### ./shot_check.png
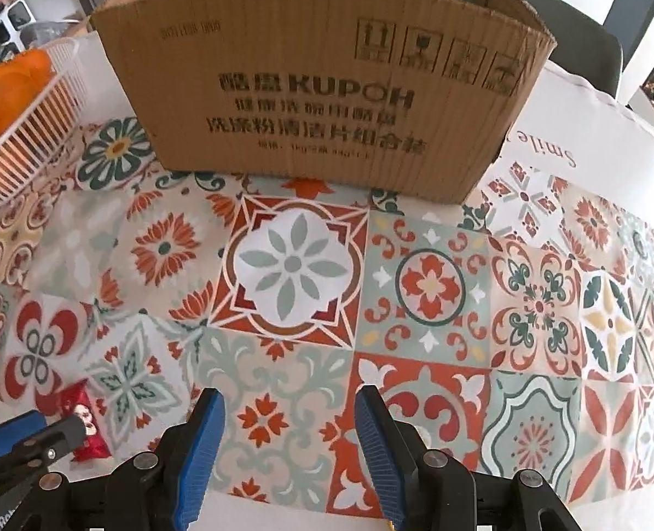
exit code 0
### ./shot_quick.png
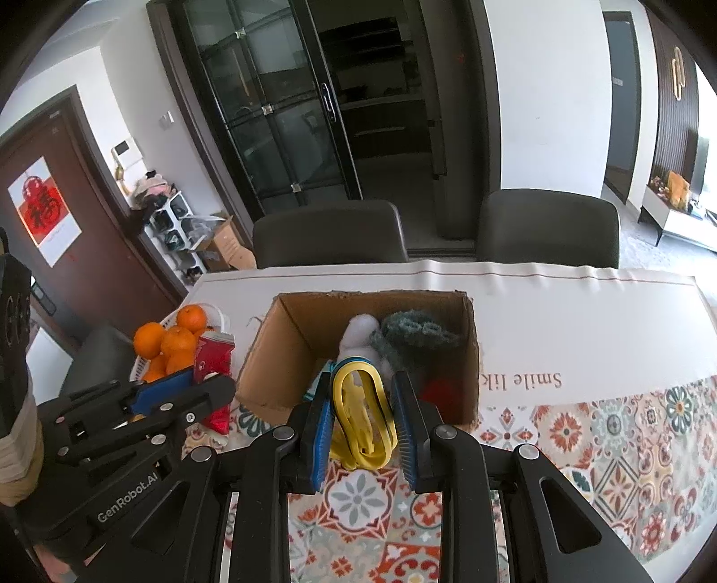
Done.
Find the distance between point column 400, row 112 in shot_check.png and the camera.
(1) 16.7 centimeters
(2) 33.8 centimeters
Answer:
1
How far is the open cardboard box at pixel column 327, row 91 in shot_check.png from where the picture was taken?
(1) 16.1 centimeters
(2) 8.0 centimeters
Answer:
1
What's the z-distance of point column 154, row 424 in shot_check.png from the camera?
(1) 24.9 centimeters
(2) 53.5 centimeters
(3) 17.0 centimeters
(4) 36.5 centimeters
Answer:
3
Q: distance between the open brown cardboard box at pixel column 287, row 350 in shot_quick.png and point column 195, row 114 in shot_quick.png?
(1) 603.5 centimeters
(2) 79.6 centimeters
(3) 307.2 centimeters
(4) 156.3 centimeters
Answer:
4
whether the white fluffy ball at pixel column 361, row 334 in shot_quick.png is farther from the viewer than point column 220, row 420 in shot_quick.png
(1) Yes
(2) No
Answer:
1
